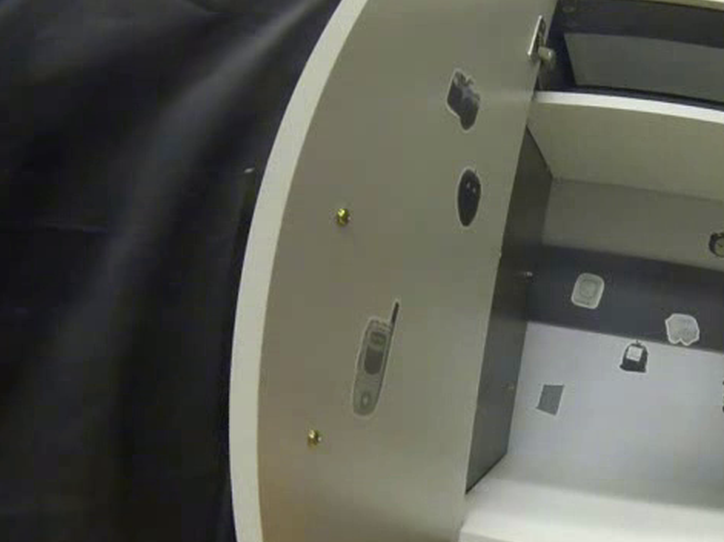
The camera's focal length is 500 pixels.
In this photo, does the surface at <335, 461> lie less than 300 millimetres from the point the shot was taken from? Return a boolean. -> true
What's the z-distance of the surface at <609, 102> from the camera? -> About 37.4 centimetres.
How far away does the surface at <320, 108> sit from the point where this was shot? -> It's about 17.5 centimetres away.
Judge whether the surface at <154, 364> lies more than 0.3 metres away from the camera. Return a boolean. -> true
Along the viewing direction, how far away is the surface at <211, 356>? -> 69.2 centimetres or so.
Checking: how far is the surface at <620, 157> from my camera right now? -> Approximately 48.3 centimetres.
